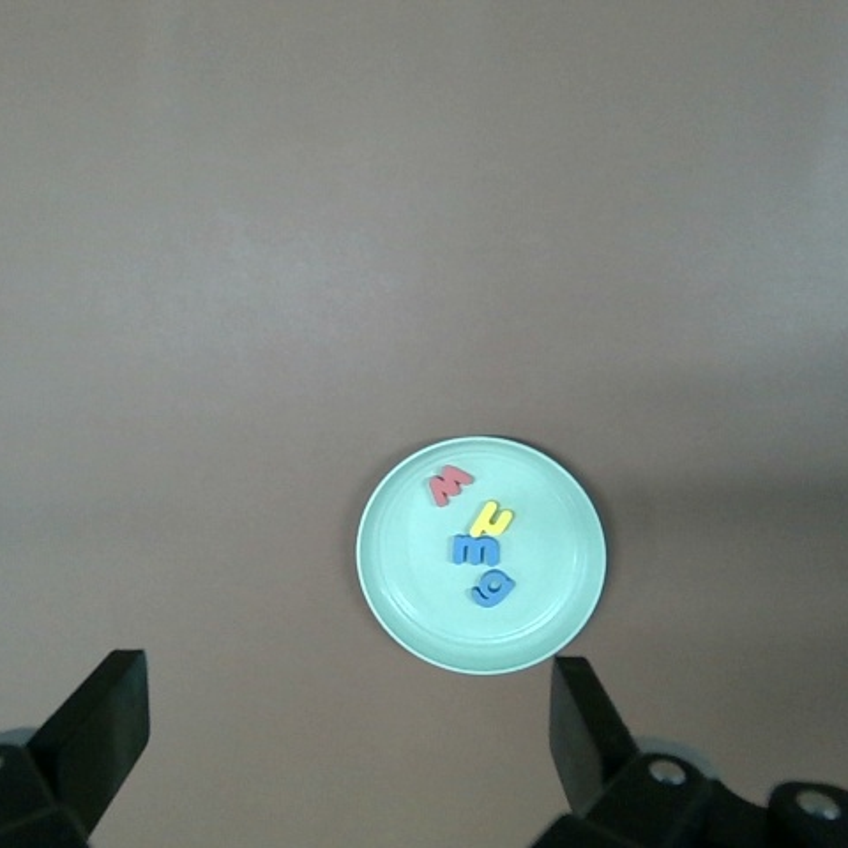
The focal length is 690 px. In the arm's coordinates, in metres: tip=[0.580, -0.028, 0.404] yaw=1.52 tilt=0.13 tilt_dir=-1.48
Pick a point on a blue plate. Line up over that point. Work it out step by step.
Blue plate: pixel (497, 617)
Where the gripper would land: (445, 455)
Error right in the image ≈ 0.042 m
Error up in the image ≈ -0.139 m
Image right, in the arm's axes = (cos(yaw), sin(yaw)) = (cos(1.52), sin(1.52)) = (0.051, 0.999)
Image up, in the arm's axes = (-sin(yaw), cos(yaw)) = (-0.999, 0.051)
Move = error right · image right + error up · image up = 0.042 · (0.051, 0.999) + (-0.139) · (-0.999, 0.051) = (0.141, 0.035) m
Target = tip + move = (0.580, -0.028) + (0.141, 0.035) = (0.721, 0.007) m
Distance to move = √(0.141² + 0.035²) = 0.145 m
Already lined up (within 0.02 m)? 0.145 ≥ 0.02, so no
